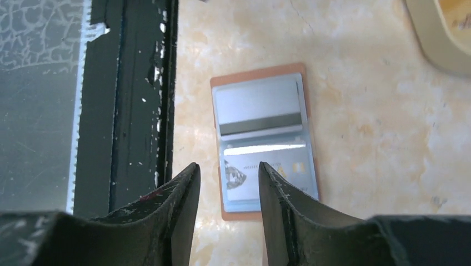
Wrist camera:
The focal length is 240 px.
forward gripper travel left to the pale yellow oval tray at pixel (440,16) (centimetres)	11.3
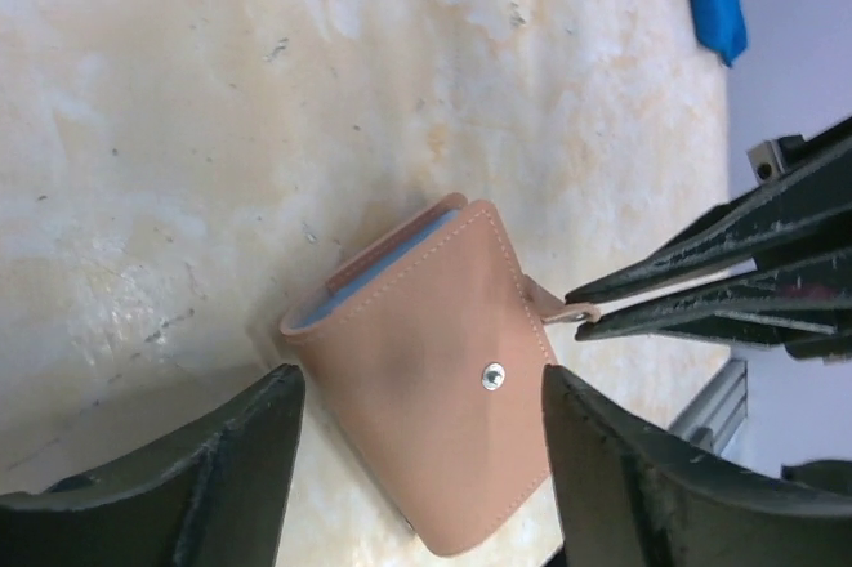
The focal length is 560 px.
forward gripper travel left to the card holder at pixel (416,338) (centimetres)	1.5
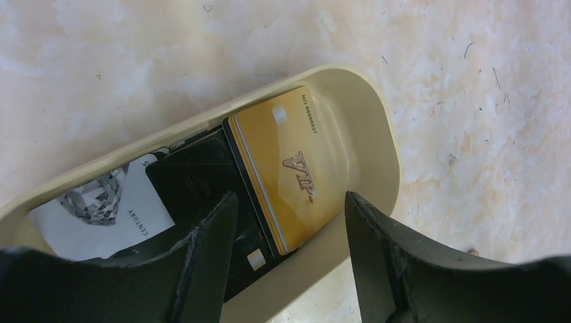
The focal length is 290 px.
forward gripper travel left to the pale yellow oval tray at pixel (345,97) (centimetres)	6.0
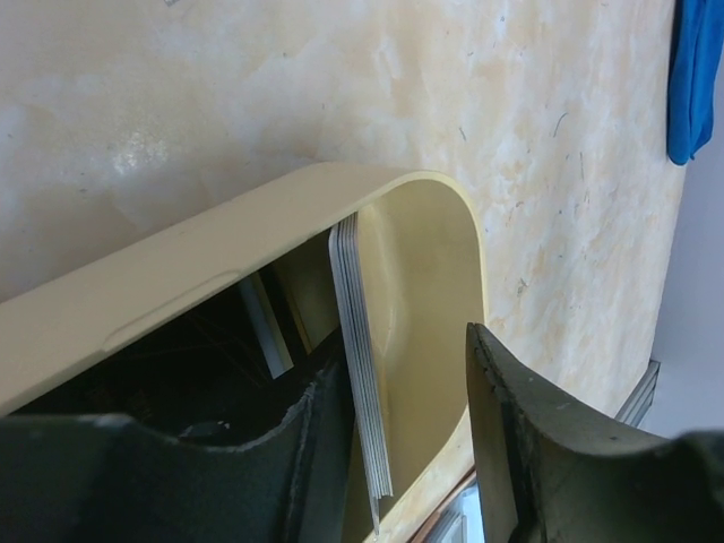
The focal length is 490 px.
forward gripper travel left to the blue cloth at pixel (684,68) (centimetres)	35.0
